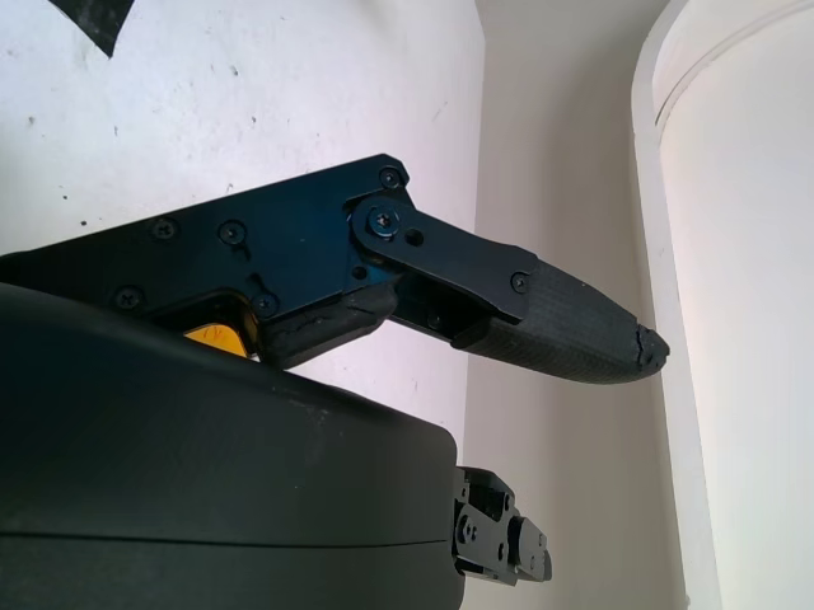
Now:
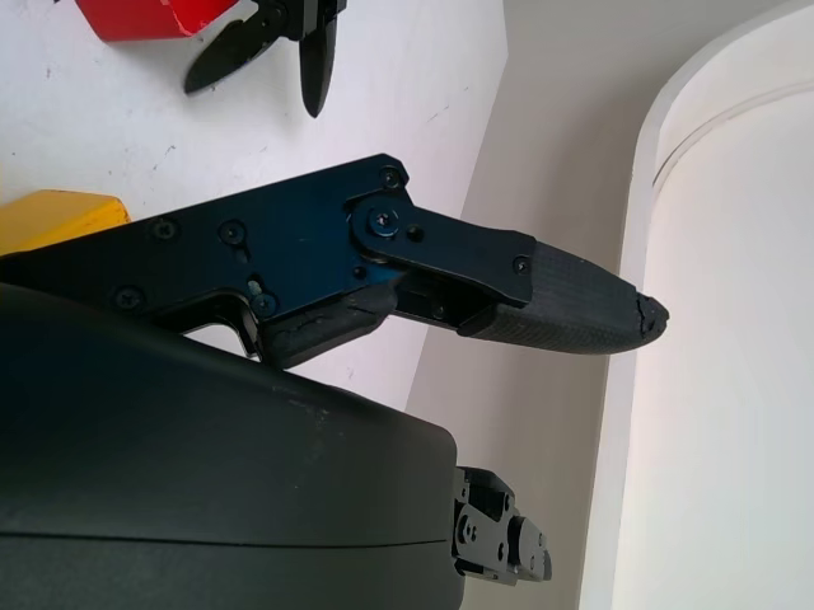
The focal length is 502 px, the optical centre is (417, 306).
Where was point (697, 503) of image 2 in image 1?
[770, 444]
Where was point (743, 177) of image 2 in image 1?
[742, 113]
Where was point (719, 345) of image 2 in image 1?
[756, 283]
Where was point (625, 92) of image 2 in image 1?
[605, 53]
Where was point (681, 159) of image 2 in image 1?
[675, 108]
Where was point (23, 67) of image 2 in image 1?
[94, 128]
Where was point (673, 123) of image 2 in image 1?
[662, 74]
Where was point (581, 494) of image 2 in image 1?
[651, 458]
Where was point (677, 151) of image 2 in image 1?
[669, 101]
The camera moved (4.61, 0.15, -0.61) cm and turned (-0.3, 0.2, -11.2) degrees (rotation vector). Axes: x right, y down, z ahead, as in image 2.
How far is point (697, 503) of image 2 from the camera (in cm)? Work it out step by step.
Same point in image 1: (770, 444)
Lens distortion: small
Corrected for the turn = (770, 444) rotated by (0.3, -0.2, 11.2) degrees = (734, 506)
Shift in x = 734 − 697 = 37 px
Pixels from centre = 734 − 417 = 317 px
Depth = (focal length × move right − pixels from centre × move ahead) ÷ shift = (502 × 4.61 − 317 × (-0.61)) ÷ 37 = (2314.22 − (-193.37)) ÷ 37 = 2507.59 ÷ 37 = 67.8 cm
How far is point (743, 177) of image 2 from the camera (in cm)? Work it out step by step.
Same point in image 1: (742, 113)
Lens distortion: small
Corrected for the turn = (742, 113) rotated by (0.3, -0.2, 11.2) degrees = (772, 177)
Shift in x = 772 − 743 = 29 px
Pixels from centre = 772 − 417 = 355 px
Depth = (focal length × move right − pixels from centre × move ahead) ÷ shift = (502 × 4.61 − 355 × (-0.61)) ÷ 29 = (2314.22 − (-216.55)) ÷ 29 = 2530.77 ÷ 29 = 87.3 cm
